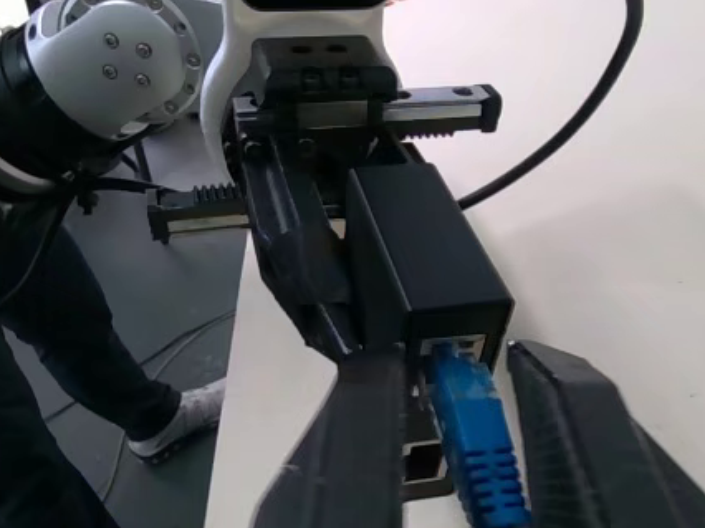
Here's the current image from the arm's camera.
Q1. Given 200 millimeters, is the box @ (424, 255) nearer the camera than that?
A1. yes

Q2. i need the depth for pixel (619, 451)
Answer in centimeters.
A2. 6.6 centimeters

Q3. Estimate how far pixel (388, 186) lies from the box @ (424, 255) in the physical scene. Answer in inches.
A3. 0.9 inches

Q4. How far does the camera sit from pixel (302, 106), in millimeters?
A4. 163 millimeters

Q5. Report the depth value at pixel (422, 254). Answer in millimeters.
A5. 111 millimeters

